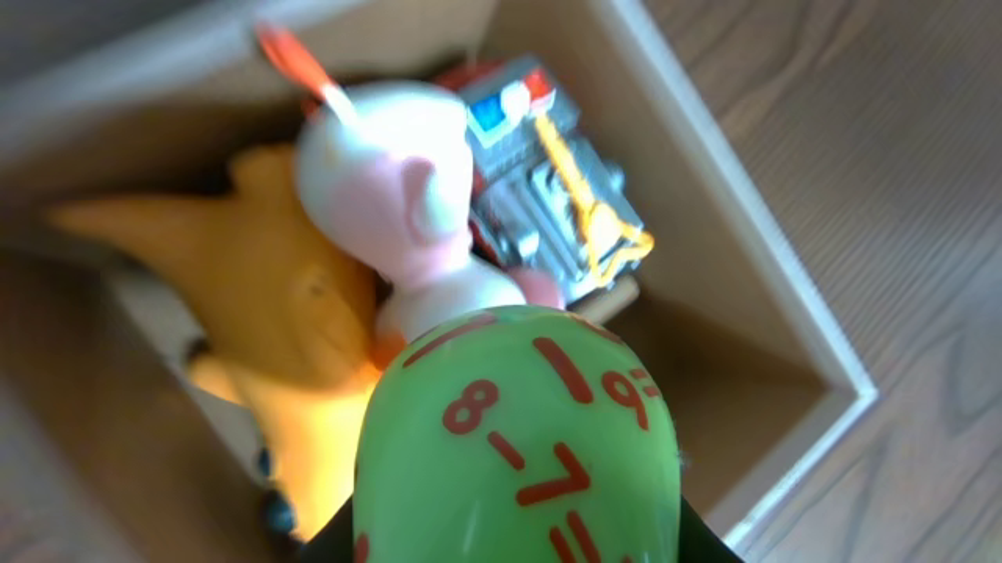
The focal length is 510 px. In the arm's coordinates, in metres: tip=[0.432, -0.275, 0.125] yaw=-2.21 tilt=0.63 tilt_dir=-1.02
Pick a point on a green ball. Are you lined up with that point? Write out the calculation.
Green ball: pixel (520, 448)
Where the gripper would land, going straight down: (500, 461)
Error right in the image ≈ -0.007 m, after correcting for the viewing angle (in raw pixels, the point is right of the landing spot)
Error up in the image ≈ 0.009 m
Image right, in the arm's axes = (cos(yaw), sin(yaw)) = (cos(-2.21), sin(-2.21)) = (-0.597, -0.803)
Image up, in the arm's axes = (-sin(yaw), cos(yaw)) = (0.803, -0.597)
Move = error right * image right + error up * image up = -0.007 * (-0.597, -0.803) + 0.009 * (0.803, -0.597) = (0.011, 0.000) m
Goal = tip + move = (0.432, -0.275) + (0.011, 0.000) = (0.443, -0.275) m
Length of the move = sqrt(0.011^2 + 0.000^2) = 0.011 m
Lined up (within 0.02 m)? 0.011 < 0.02, so yes
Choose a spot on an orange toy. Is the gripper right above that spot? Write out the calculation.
Orange toy: pixel (273, 288)
Where the gripper would land, going straight down: (500, 461)
Error right in the image ≈ -0.053 m
Error up in the image ≈ 0.038 m
Image right, in the arm's axes = (cos(yaw), sin(yaw)) = (cos(-2.21), sin(-2.21)) = (-0.597, -0.803)
Image up, in the arm's axes = (-sin(yaw), cos(yaw)) = (0.803, -0.597)
Move = error right * image right + error up * image up = -0.053 * (-0.597, -0.803) + 0.038 * (0.803, -0.597) = (0.062, 0.020) m
Goal = tip + move = (0.432, -0.275) + (0.062, 0.020) = (0.494, -0.255) m
Length of the move = sqrt(0.062^2 + 0.020^2) = 0.065 m
Lined up (within 0.02 m)? 0.065 >= 0.02, so no
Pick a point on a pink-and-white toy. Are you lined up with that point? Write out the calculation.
Pink-and-white toy: pixel (384, 166)
Where the gripper would land, going straight down: (500, 461)
Error right in the image ≈ -0.022 m
Error up in the image ≈ 0.070 m
Image right, in the arm's axes = (cos(yaw), sin(yaw)) = (cos(-2.21), sin(-2.21)) = (-0.597, -0.803)
Image up, in the arm's axes = (-sin(yaw), cos(yaw)) = (0.803, -0.597)
Move = error right * image right + error up * image up = -0.022 * (-0.597, -0.803) + 0.070 * (0.803, -0.597) = (0.069, -0.024) m
Goal = tip + move = (0.432, -0.275) + (0.069, -0.024) = (0.501, -0.299) m
Length of the move = sqrt(0.069^2 + (-0.024)^2) = 0.073 m
Lined up (within 0.02 m)? 0.073 >= 0.02, so no
